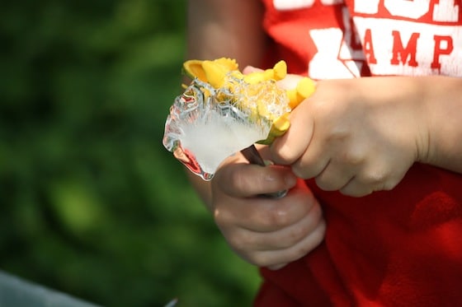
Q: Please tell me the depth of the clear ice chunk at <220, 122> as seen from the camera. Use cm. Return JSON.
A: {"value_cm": 55.4}
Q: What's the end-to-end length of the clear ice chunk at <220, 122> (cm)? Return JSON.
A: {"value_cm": 6.0}
